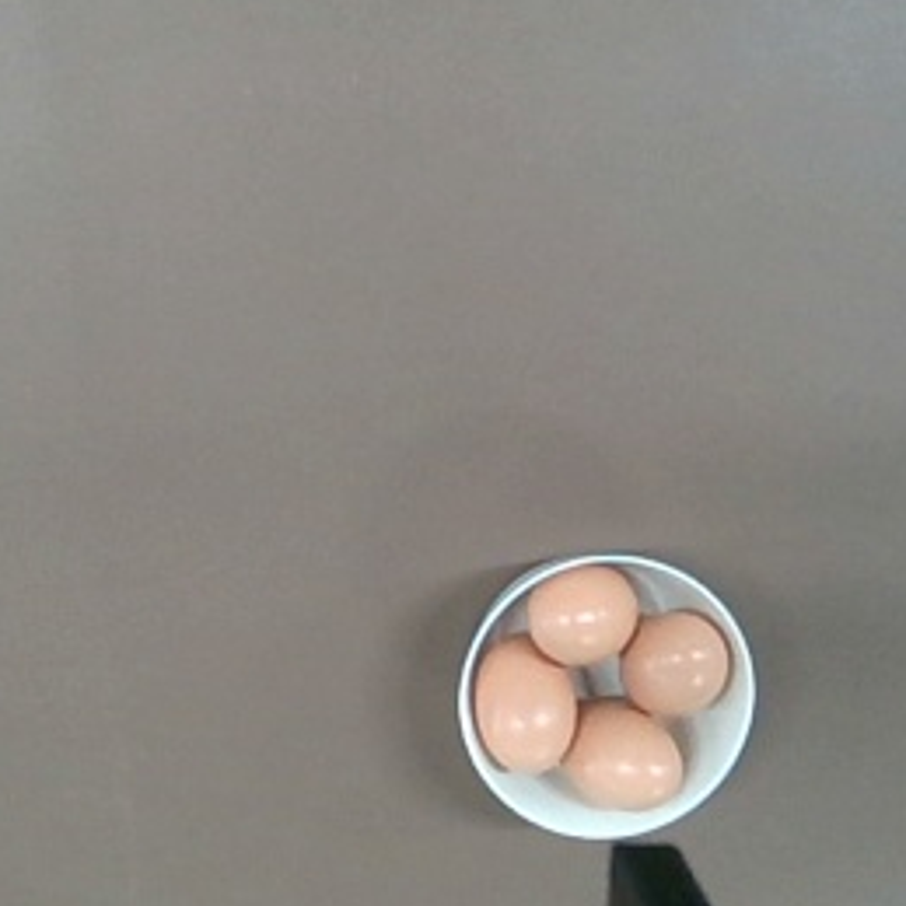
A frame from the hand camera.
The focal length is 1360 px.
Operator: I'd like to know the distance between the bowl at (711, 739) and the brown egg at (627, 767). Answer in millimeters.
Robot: About 40 millimeters.
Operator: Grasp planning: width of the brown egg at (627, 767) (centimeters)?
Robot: 4.3 centimeters
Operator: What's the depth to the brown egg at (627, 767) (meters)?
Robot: Around 0.524 meters.
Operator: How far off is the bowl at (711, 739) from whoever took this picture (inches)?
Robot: Estimated at 21.2 inches.
